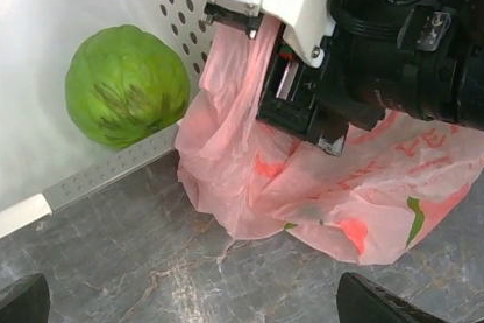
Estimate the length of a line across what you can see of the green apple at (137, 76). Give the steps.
True span ≈ 7.1 cm
Edge pixels: (68, 112), (177, 56)
Span in pixels = sqrt((177 - 68)^2 + (112 - 56)^2) = 123 px
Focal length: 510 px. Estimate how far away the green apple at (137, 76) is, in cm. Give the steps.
Distance from the camera = focal length * true span / span in pixels = 510 * 7.1 / 123 = 29.4 cm
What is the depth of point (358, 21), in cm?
22.0
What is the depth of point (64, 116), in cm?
33.0
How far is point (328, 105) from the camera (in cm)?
24.2
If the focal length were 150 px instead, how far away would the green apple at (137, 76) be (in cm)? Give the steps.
Distance from the camera = focal length * true span / span in pixels = 150 * 7.1 / 123 = 8.7 cm
